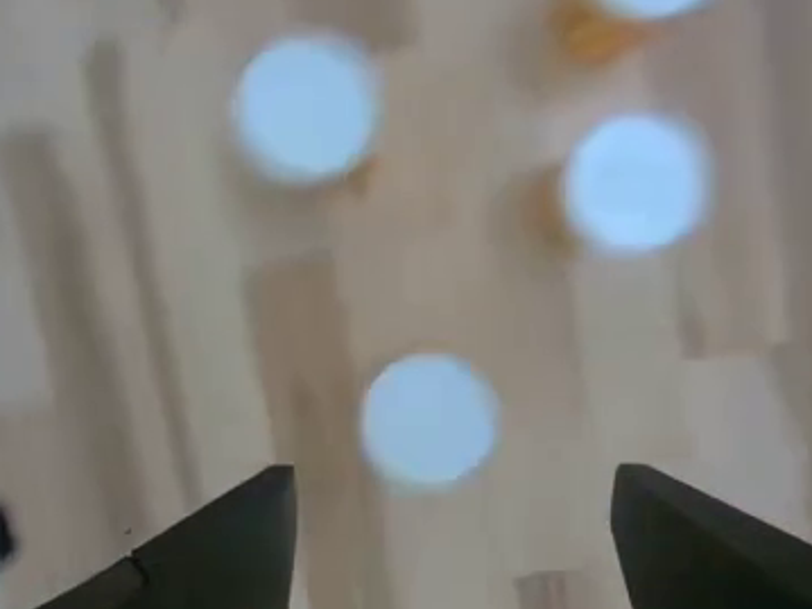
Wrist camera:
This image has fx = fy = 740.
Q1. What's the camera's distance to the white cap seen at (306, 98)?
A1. 23.3 centimetres

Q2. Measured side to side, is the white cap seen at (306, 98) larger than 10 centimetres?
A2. No

